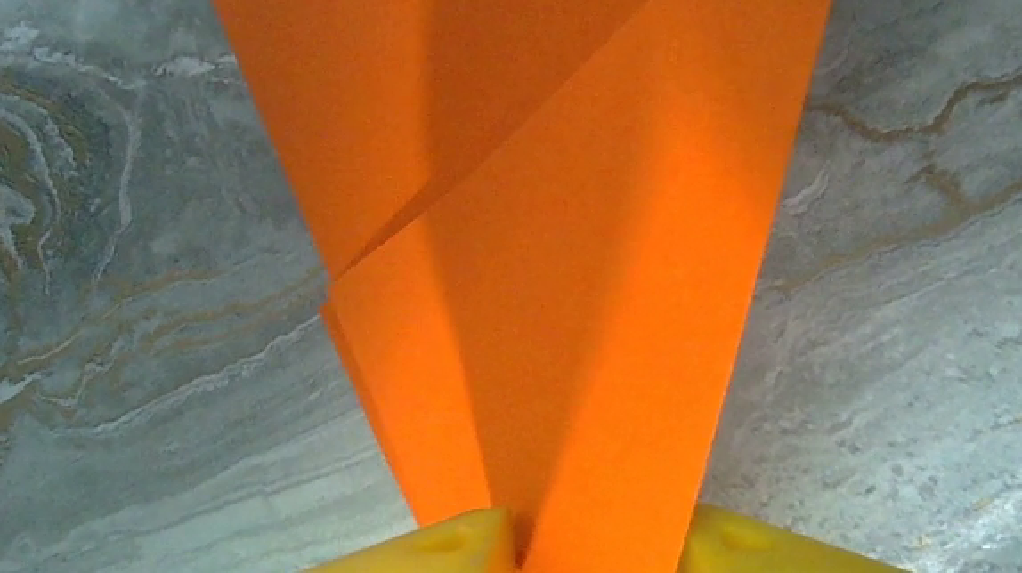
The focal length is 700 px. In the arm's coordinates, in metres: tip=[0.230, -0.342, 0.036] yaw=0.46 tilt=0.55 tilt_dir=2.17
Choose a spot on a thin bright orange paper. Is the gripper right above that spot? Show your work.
Thin bright orange paper: pixel (527, 68)
Where the gripper would land: (588, 544)
Gap right in the image ≈ -0.010 m
Gap up in the image ≈ 0.068 m
Image right, in the arm's axes = (cos(yaw), sin(yaw)) = (cos(0.46), sin(0.46)) = (0.896, 0.444)
Image up, in the arm's axes = (-sin(yaw), cos(yaw)) = (-0.444, 0.896)
Move = gap right × image right + gap up × image up = -0.010 × (0.896, 0.444) + 0.068 × (-0.444, 0.896) = (-0.039, 0.056) m
Goal = tip + move = (0.230, -0.342) + (-0.039, 0.056) = (0.191, -0.286) m
Length of the move = √((-0.039)² + 0.056²) = 0.068 m
Lined up (within 0.02 m)? 0.068 ≥ 0.02, so no
